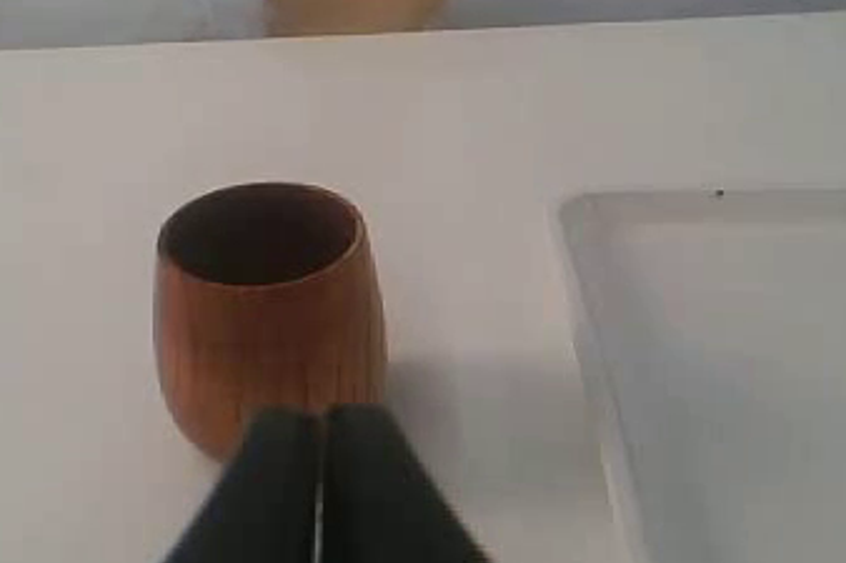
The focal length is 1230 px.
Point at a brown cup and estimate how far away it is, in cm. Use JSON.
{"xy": [271, 309], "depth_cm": 36.0}
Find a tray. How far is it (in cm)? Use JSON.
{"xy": [832, 406], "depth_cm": 42.2}
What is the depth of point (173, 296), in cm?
37.4
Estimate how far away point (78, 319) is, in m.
0.495
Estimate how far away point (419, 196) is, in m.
0.568
